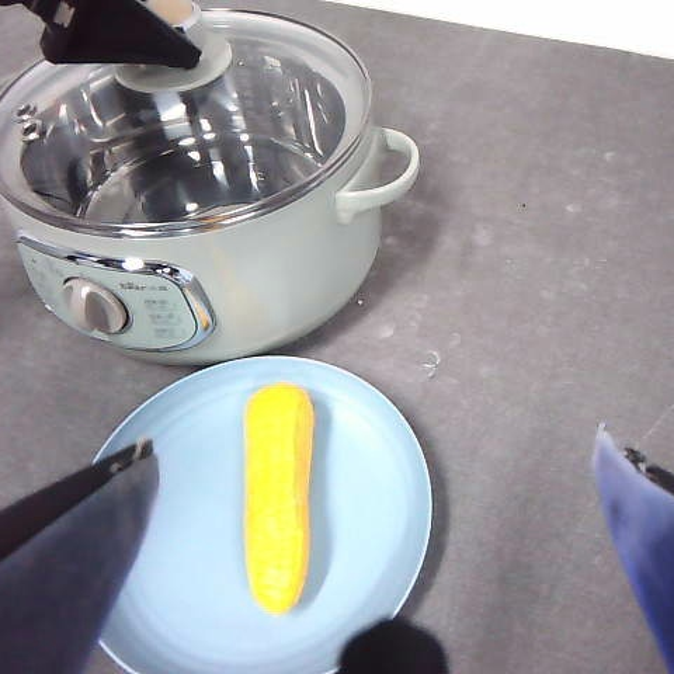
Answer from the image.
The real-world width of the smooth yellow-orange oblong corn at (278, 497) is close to 3.5 centimeters.
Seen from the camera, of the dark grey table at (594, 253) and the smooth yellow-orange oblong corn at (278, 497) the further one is the dark grey table.
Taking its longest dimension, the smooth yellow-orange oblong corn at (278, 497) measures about 12.9 centimeters.
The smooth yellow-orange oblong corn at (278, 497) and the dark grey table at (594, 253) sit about 31.4 centimeters from each other.
